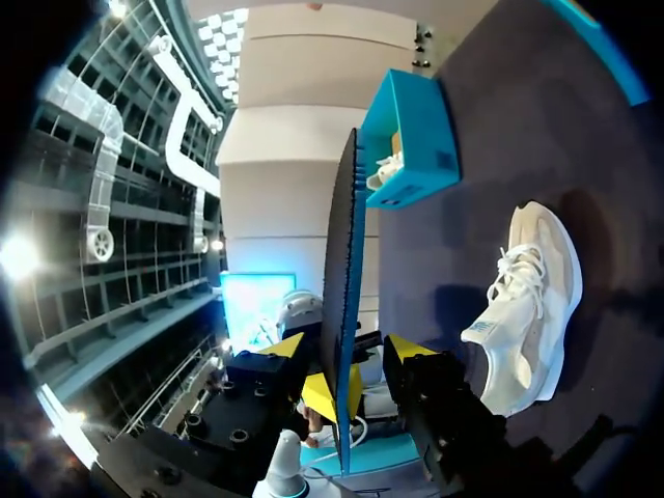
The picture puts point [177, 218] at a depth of 4.87 meters.
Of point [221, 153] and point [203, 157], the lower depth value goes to point [221, 153].
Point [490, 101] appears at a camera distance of 0.27 meters.
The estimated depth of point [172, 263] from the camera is 5.01 meters.
